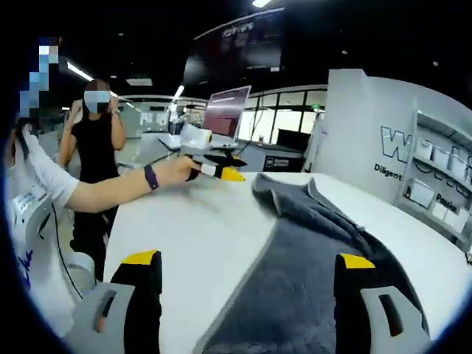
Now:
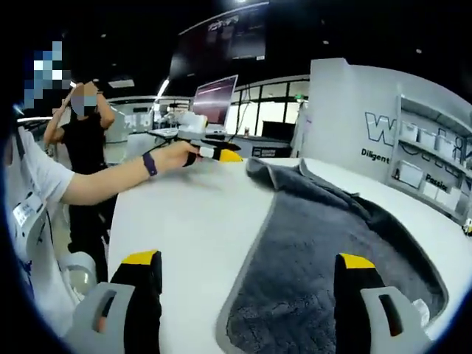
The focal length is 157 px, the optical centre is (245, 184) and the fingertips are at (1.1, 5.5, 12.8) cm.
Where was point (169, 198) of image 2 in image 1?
[167, 215]
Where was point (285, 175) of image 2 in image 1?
[290, 202]
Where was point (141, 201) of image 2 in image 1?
[141, 215]
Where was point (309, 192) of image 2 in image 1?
[313, 222]
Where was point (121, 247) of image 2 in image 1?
[118, 258]
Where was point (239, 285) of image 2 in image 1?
[222, 317]
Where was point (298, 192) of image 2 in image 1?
[301, 221]
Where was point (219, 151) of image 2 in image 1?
[221, 169]
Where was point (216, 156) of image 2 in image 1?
[218, 174]
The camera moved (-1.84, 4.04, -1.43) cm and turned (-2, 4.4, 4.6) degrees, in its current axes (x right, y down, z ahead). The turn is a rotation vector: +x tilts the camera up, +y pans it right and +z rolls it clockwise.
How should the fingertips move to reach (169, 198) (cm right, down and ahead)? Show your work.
Match in image 1: (167, 215)
Lens distortion: too large to triangulate
Depth by eye ≈ 30.0 cm
Right of the camera ≈ -16.0 cm
Down from the camera ≈ 2.8 cm
From the fingertips = (right, down, depth) - fingertips = (-16.0, 2.8, 30.0) - (1.1, 5.5, 12.8) = (-17.1, -2.7, 17.2) cm
If I closed now, would that point be between the fingertips? no
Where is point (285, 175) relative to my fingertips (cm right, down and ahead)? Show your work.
Match in image 1: (290, 202)
Lens distortion: small
Corrected for the turn = (290, 202) rotated by (2, -4.4, -4.6) degrees = (278, 193)
Disparity in y = 193 - 175 = 18 px
Pixels from centre = 193 - 184 = 9 px
Depth = (focal length · move down - pixels from centre · move ahead) / disparity = (157 · 4.04 - 9 · (-1.43)) / 18 = (634.28 - (-12.87)) / 18 = 647.15 / 18 = 36.0 cm
Right of the camera ≈ 9.4 cm
Down from the camera ≈ -2.1 cm
From the fingertips = (right, down, depth) - fingertips = (9.4, -2.1, 36.0) - (1.1, 5.5, 12.8) = (8.3, -7.6, 23.2) cm
If I closed now, would that point be between the fingertips? no
